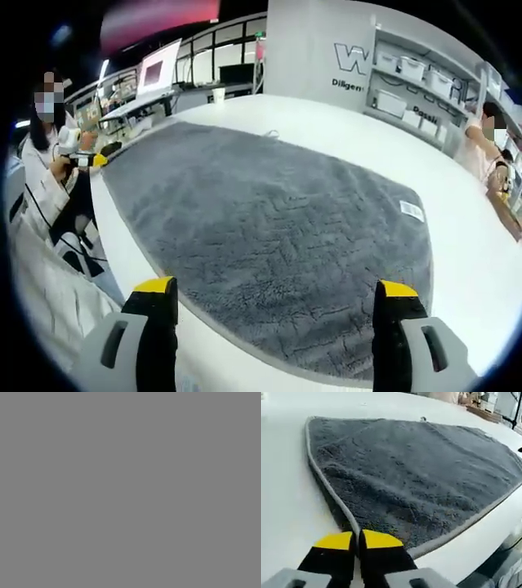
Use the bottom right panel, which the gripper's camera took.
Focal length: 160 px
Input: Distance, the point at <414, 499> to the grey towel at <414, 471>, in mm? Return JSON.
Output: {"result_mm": 61}
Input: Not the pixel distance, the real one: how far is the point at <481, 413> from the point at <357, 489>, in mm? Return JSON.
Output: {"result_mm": 1516}
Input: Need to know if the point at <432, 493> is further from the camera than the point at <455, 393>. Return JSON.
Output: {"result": false}
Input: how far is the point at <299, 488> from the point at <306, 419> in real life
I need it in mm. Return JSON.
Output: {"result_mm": 244}
